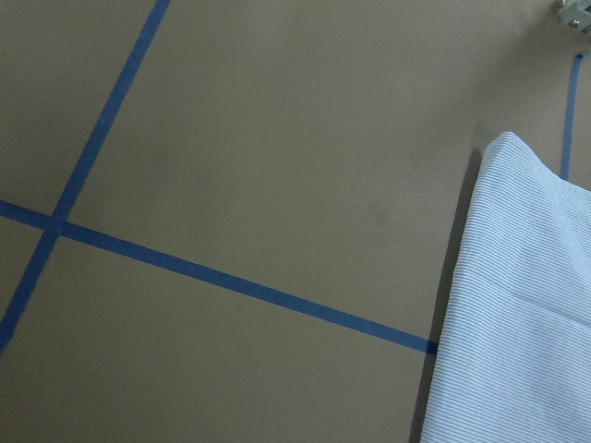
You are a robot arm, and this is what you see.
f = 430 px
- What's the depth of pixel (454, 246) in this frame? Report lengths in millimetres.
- The range from the camera to pixel (454, 246) is 364 mm.
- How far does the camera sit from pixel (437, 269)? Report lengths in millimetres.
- In camera coordinates, pixel (437, 269) has a depth of 354 mm.
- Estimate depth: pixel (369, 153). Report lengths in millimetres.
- The camera is separated from pixel (369, 153) by 360 mm.
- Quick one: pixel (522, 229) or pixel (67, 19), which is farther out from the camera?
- Of pixel (67, 19) and pixel (522, 229), the one with the larger depth is pixel (522, 229).
